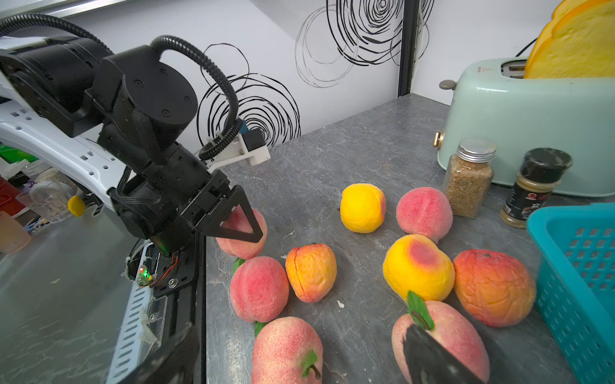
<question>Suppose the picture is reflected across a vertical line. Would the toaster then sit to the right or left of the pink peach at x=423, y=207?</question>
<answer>left</answer>
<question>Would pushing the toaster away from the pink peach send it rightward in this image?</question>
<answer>yes</answer>
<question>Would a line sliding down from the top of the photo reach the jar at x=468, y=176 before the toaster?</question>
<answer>no</answer>
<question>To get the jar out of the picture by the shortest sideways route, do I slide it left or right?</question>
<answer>right</answer>
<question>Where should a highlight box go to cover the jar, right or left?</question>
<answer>right</answer>
